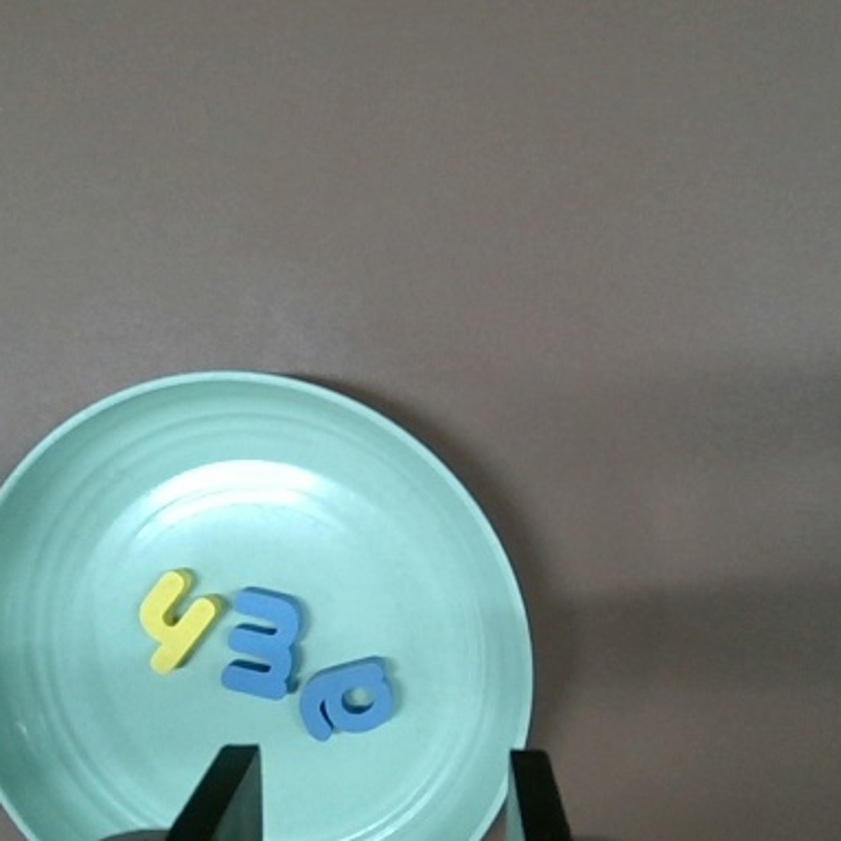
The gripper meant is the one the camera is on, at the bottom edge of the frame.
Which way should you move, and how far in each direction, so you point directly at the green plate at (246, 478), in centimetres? 5.7 cm to the left, 5.7 cm up
